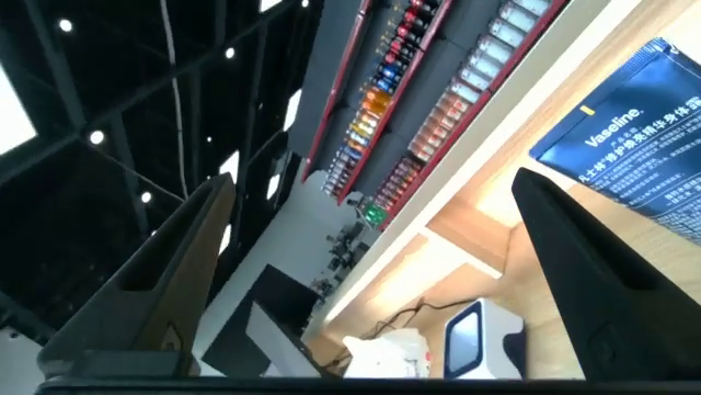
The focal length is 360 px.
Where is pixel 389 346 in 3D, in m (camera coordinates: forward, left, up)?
(0.657, -0.075, -0.268)

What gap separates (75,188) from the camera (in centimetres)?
322.8

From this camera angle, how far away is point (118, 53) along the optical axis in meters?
2.995

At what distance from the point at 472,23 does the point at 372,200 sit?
1260 mm

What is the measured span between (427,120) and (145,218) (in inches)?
138.50

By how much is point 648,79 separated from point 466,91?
1920mm

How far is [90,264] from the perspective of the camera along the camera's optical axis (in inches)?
147.44

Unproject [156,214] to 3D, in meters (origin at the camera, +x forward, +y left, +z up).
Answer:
(4.287, 2.298, -0.179)

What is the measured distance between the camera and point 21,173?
2782 millimetres

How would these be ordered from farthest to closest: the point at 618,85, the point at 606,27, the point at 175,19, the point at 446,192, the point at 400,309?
1. the point at 175,19
2. the point at 400,309
3. the point at 446,192
4. the point at 606,27
5. the point at 618,85

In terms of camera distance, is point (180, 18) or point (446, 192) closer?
point (446, 192)

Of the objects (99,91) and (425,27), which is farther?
(99,91)

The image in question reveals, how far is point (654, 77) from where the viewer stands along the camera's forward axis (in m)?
0.166

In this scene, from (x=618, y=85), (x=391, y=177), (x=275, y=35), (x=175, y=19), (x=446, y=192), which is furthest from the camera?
(x=275, y=35)

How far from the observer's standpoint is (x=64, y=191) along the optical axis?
3.152m

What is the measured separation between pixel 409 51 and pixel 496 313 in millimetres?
1790

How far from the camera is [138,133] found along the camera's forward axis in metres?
3.539

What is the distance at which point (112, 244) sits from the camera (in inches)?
153.34

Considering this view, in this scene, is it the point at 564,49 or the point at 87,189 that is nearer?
the point at 564,49

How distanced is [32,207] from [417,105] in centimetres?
321.6

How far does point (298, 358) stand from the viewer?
1.034 m

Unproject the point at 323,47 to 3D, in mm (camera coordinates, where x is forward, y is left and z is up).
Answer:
(2423, 168, 1024)

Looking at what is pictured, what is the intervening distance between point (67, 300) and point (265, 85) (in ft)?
11.043
